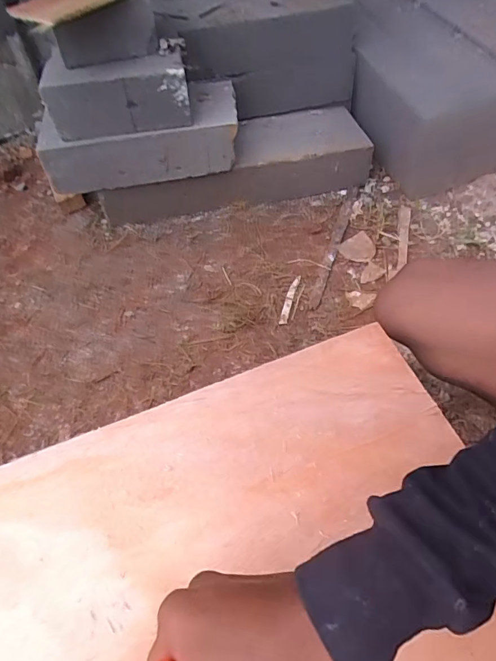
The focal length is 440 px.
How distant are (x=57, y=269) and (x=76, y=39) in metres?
0.406

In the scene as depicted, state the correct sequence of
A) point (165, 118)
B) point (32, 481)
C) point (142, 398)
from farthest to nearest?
1. point (165, 118)
2. point (142, 398)
3. point (32, 481)

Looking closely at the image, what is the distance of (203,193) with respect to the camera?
926 mm

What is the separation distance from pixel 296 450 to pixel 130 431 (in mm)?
167

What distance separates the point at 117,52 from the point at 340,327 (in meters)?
0.617

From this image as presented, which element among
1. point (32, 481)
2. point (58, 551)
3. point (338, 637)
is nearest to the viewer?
point (338, 637)

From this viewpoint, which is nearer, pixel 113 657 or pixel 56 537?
pixel 113 657

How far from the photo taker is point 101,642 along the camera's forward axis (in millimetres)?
340

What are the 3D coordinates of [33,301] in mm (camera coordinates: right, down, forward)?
(-408, -55, 837)

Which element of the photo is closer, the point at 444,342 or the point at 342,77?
the point at 444,342

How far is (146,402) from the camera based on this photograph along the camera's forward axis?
684mm

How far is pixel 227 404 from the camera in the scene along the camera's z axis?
0.451 metres

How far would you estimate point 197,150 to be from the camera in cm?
84.0

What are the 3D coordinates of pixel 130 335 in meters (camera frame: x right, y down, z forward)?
(-0.207, 0.009, 0.777)

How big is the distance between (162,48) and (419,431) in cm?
76.0

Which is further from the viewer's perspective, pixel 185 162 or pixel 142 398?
pixel 185 162

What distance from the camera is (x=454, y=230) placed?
0.890 m

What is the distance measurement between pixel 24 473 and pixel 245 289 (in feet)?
1.637

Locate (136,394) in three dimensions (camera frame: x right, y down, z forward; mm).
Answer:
(-176, 101, 694)

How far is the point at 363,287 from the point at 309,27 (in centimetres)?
56.4

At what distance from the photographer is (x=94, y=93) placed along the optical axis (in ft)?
2.456

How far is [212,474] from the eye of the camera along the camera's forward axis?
1.346 feet

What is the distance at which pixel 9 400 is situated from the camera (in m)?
0.709
